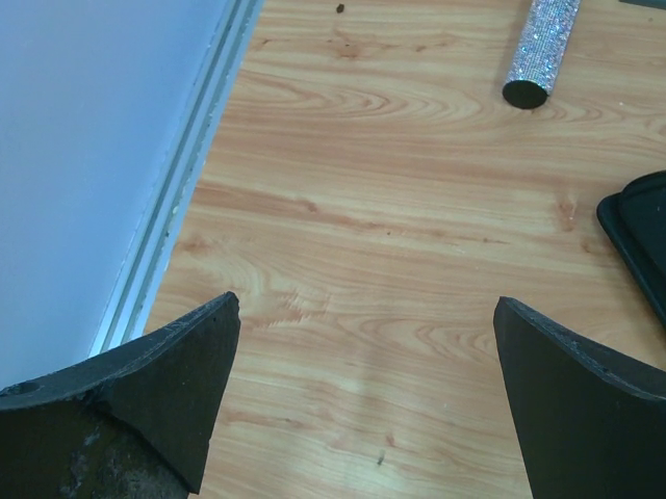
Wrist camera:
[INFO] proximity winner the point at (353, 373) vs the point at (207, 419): point at (207, 419)
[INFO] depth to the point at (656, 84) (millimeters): 367
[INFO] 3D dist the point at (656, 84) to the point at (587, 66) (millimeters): 59
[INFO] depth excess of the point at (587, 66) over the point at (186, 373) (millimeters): 278
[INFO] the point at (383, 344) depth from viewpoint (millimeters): 341
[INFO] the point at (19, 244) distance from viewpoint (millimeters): 360
